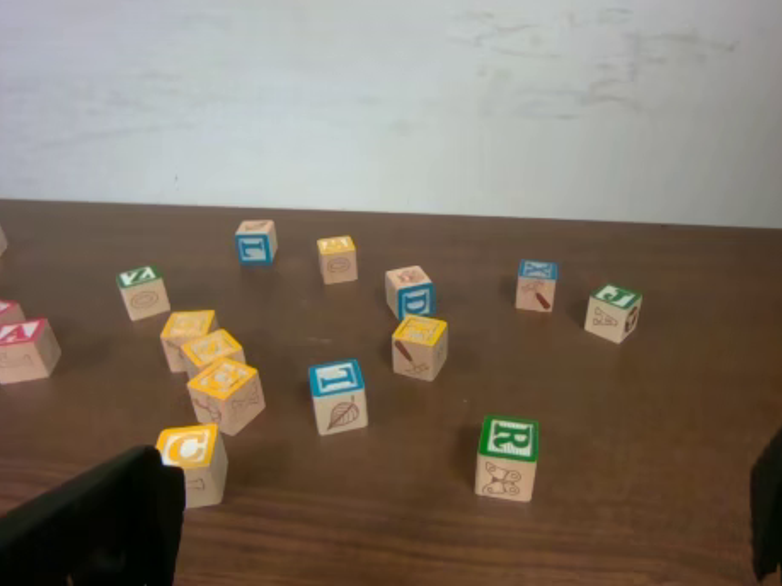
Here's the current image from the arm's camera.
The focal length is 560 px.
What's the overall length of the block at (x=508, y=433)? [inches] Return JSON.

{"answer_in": 1.6}

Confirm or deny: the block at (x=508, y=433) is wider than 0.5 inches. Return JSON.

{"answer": true}

